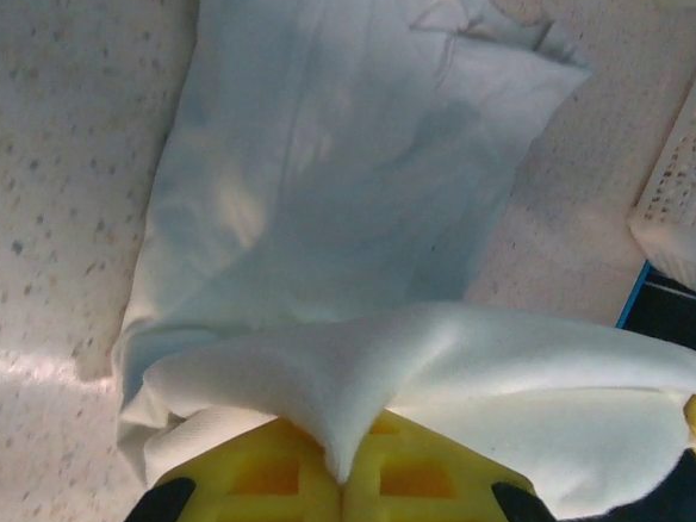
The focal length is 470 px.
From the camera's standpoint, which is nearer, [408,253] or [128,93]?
[128,93]

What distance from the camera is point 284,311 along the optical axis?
23.9 cm

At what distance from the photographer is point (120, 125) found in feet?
0.532

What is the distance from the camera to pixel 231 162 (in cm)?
19.5

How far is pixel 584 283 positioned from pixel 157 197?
1.588 ft

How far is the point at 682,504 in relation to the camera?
0.633 m

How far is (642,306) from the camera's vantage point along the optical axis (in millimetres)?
717

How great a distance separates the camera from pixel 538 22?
1.010 ft

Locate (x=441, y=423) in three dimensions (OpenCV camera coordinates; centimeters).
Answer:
(2.6, 4.5, 13.0)

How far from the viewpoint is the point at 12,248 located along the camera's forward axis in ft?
0.497

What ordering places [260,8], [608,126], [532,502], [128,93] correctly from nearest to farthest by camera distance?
1. [532,502]
2. [128,93]
3. [260,8]
4. [608,126]

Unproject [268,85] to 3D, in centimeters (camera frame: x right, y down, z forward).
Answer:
(-3.4, -7.4, 19.5)

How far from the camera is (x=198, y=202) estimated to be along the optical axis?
7.49 inches

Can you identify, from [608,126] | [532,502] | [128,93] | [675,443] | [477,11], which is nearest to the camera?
[532,502]

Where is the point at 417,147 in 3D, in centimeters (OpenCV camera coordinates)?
(4.0, -6.6, 26.8)

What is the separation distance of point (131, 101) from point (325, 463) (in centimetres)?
14.8

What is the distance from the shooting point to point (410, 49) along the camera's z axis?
0.240m

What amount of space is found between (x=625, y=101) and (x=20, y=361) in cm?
51.0

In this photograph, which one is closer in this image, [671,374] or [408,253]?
[671,374]

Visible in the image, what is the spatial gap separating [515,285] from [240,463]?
377 millimetres

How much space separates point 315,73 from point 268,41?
2.7 centimetres

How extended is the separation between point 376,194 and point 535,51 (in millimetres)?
163

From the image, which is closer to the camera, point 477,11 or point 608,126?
point 477,11
